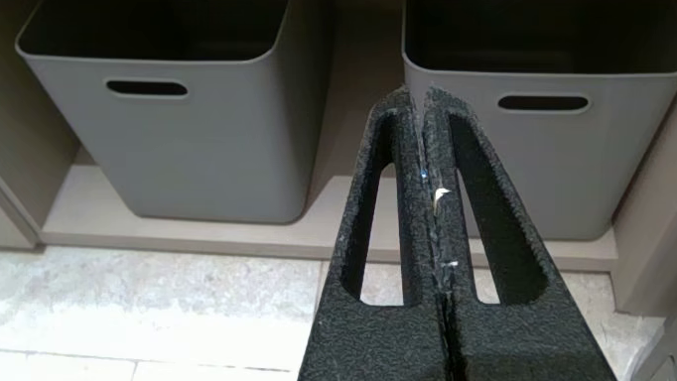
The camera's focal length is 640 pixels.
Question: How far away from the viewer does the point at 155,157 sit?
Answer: 27.8 in

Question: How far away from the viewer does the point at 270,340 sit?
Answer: 30.1 in

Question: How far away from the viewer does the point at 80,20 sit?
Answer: 27.0 in

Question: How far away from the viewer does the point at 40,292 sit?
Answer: 32.5 in

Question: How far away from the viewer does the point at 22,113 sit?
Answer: 30.2 in

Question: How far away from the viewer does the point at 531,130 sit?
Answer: 23.2 in

